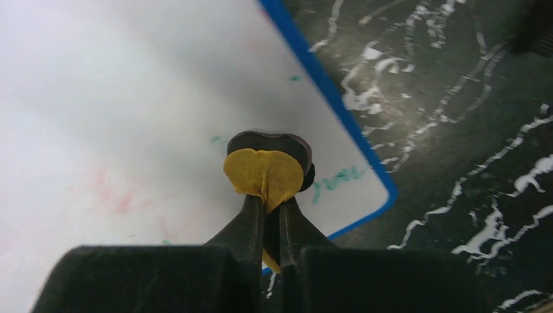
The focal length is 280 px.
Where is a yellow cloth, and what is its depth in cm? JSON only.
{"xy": [263, 173], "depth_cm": 11.5}
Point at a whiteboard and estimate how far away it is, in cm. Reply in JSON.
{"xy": [100, 60], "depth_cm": 10.9}
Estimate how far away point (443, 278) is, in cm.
3.2
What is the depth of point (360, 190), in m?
0.187
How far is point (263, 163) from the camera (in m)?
0.114
